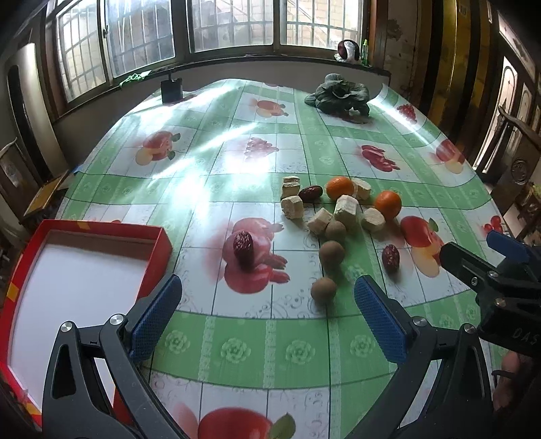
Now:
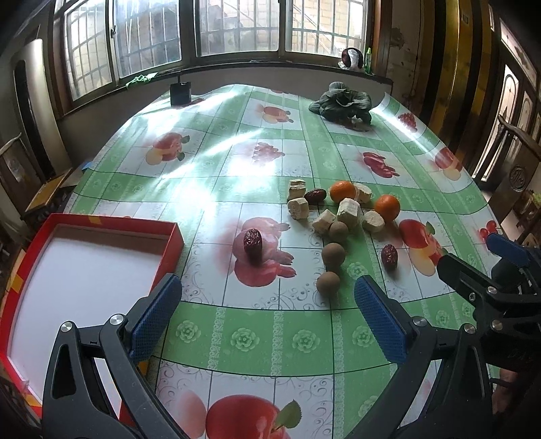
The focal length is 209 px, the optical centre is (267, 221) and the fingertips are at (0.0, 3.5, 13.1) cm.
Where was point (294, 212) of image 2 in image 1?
[288, 212]
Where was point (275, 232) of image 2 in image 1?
[267, 233]
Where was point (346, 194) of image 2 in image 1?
[344, 190]
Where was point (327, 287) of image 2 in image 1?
[323, 293]
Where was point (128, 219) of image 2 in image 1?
[116, 224]
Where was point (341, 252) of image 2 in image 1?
[340, 251]
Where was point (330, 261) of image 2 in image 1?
[328, 260]
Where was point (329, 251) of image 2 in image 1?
[327, 248]
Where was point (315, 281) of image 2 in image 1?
[310, 287]
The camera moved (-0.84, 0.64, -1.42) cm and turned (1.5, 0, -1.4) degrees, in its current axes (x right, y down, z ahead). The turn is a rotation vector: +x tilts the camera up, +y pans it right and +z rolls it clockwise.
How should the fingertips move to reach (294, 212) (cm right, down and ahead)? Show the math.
Match in image 1: (288, 212)
Lens distortion: small
With the camera's turn undone = (288, 212) rotated by (-1.5, 0, 1.4) degrees = (288, 218)
Disparity in x = 288 - 294 = -6 px, too small to triangulate
Estimated depth ≈ 23.2 cm
Right of the camera = (x - centre x) * depth / focal length = (294 - 267) * 23.2 / 209 = 3.0 cm
Down from the camera = (y - centre y) * depth / focal length = (212 - 221) * 23.2 / 209 = -1.0 cm
From the fingertips = (right, down, depth) - fingertips = (3.0, -1.0, 23.2) - (0.0, 3.5, 13.1) = (3.0, -4.5, 10.1) cm
Is that point where the fingertips would close? no
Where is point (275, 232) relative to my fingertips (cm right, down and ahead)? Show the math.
Match in image 1: (267, 233)
Lens distortion: small
With the camera's turn undone = (267, 233) rotated by (-1.5, 0, 1.4) degrees = (267, 238)
Disparity in x = 267 - 275 = -8 px, too small to triangulate
Estimated depth ≈ 22.2 cm
Right of the camera = (x - centre x) * depth / focal length = (275 - 267) * 22.2 / 209 = 0.8 cm
Down from the camera = (y - centre y) * depth / focal length = (232 - 221) * 22.2 / 209 = 1.2 cm
From the fingertips = (right, down, depth) - fingertips = (0.8, 1.2, 22.2) - (0.0, 3.5, 13.1) = (0.8, -2.3, 9.1) cm
Is that point where the fingertips would close? no
